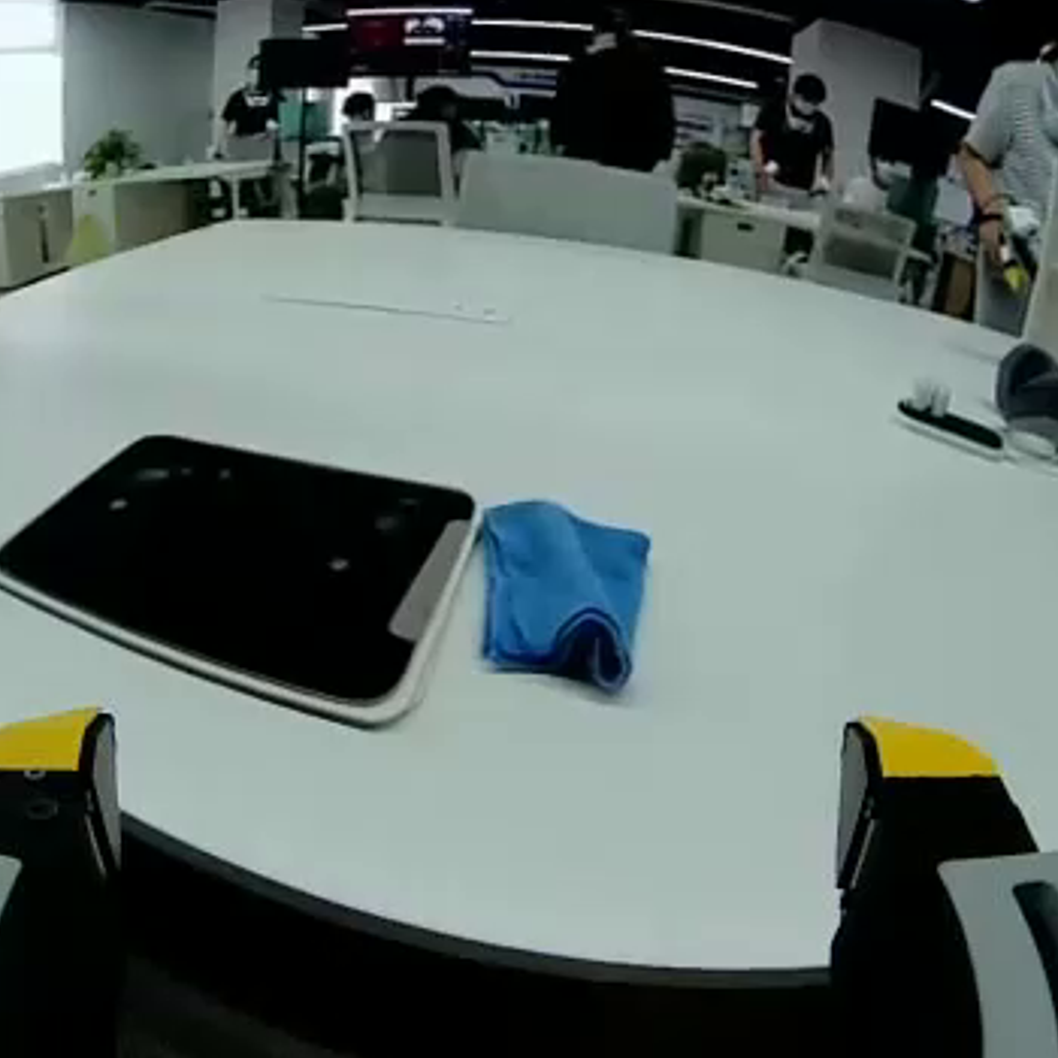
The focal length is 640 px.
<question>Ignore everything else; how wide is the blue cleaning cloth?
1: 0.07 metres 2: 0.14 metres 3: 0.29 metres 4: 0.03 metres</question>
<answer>1: 0.07 metres</answer>
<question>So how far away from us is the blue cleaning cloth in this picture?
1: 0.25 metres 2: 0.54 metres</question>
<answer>1: 0.25 metres</answer>
